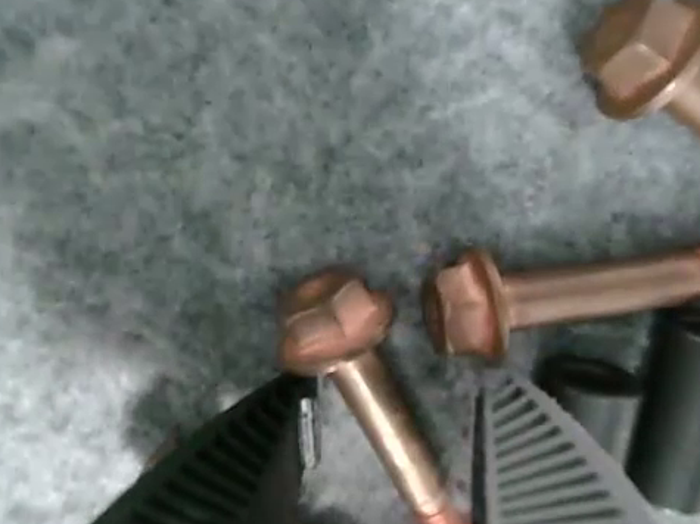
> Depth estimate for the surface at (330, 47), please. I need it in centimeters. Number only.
10.4
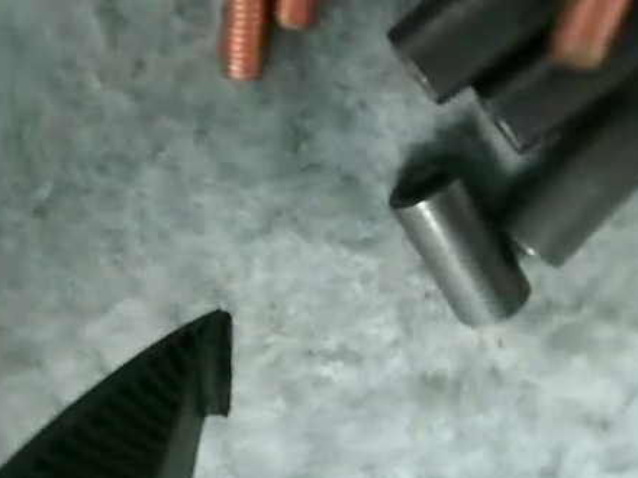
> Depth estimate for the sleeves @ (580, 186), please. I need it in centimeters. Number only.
14.0
